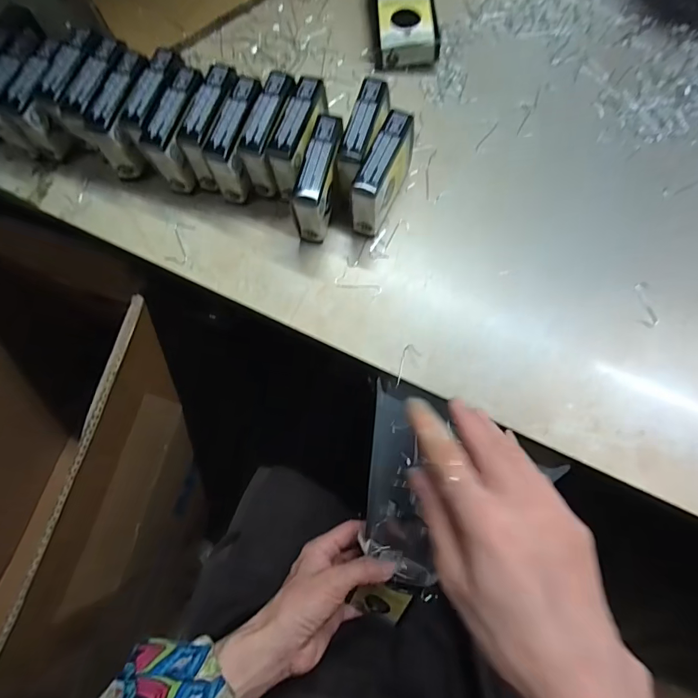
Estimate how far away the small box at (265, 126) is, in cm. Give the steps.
Opposite edges: (278, 71), (257, 194)
Real size: about 9.7 cm
Size in pixels = sqrt((278 - 257)^2 + (194 - 71)^2) = 125 px
Focal length: about 420 px
Depth = focal length * real size / size in pixels = 420 * 9.7 / 125 = 32.6 cm
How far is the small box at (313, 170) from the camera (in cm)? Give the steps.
Opposite edges: (324, 114), (305, 241)
Real size: about 9.8 cm
Size in pixels = sqrt((324 - 305)^2 + (241 - 114)^2) = 128 px
Depth = focal length * real size / size in pixels = 420 * 9.8 / 128 = 32.2 cm
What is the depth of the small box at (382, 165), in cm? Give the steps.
Opposite edges: (412, 115), (353, 231)
Real size: about 9.9 cm
Size in pixels = sqrt((412 - 353)^2 + (231 - 115)^2) = 130 px
Depth = focal length * real size / size in pixels = 420 * 9.9 / 130 = 32.0 cm
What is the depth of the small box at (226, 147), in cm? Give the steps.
Opposite edges: (241, 75), (228, 201)
Real size: about 9.9 cm
Size in pixels = sqrt((241 - 228)^2 + (201 - 75)^2) = 127 px
Depth = focal length * real size / size in pixels = 420 * 9.9 / 127 = 32.7 cm
